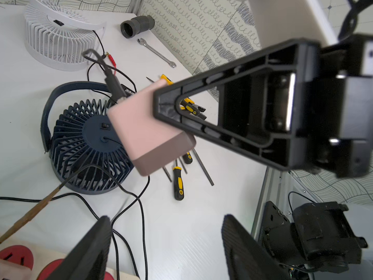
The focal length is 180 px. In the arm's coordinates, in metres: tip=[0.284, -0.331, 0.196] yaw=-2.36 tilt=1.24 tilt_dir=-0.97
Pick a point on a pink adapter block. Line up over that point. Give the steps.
Pink adapter block: at (145, 130)
Going straight down, the gripper lands at: (98, 263)
Gap right in the picture ≈ -0.023 m (as if seen from straight overhead; perspective puts the point's pixel right of the landing spot)
Gap up in the picture ≈ 0.042 m
Picture right, in the arm's axes = (cos(yaw), sin(yaw)) = (cos(-2.36), sin(-2.36)) = (-0.710, -0.704)
Picture up, in the arm's axes = (-sin(yaw), cos(yaw)) = (0.704, -0.710)
Move = gap right × picture right + gap up × picture up = -0.023 × (-0.710, -0.704) + 0.042 × (0.704, -0.710) = (0.046, -0.014) m
Target = tip + move = (0.284, -0.331) + (0.046, -0.014) = (0.330, -0.345) m
Length of the move = √(0.046² + (-0.014)²) = 0.048 m
Already lined up (within 0.02 m)? 0.048 ≥ 0.02, so no
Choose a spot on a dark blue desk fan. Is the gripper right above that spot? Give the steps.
Dark blue desk fan: at (87, 146)
Going straight down, the gripper lands at: (98, 263)
Gap right in the picture ≈ -0.054 m
Gap up in the picture ≈ 0.112 m
Picture right, in the arm's axes = (cos(yaw), sin(yaw)) = (cos(-2.36), sin(-2.36)) = (-0.710, -0.704)
Picture up, in the arm's axes = (-sin(yaw), cos(yaw)) = (0.704, -0.710)
Move = gap right × picture right + gap up × picture up = -0.054 × (-0.710, -0.704) + 0.112 × (0.704, -0.710) = (0.117, -0.042) m
Target = tip + move = (0.284, -0.331) + (0.117, -0.042) = (0.401, -0.373) m
Length of the move = √(0.117² + (-0.042)²) = 0.124 m
Lined up (within 0.02 m)? 0.124 ≥ 0.02, so no
